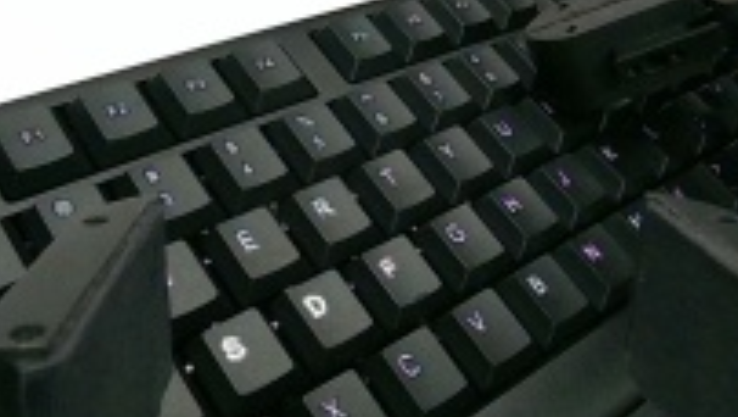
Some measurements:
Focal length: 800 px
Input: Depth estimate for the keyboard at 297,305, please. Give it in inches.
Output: Approximately 6.0 inches
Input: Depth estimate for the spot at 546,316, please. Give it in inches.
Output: Approximately 6.7 inches
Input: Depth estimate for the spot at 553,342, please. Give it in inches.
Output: Approximately 6.7 inches
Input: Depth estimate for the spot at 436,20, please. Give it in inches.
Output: Approximately 8.7 inches
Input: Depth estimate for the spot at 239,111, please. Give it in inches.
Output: Approximately 7.0 inches
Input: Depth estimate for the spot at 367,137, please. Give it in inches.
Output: Approximately 7.3 inches
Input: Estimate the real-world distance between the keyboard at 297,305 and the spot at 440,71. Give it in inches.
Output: Approximately 3.2 inches
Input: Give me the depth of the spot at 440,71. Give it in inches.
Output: Approximately 8.0 inches
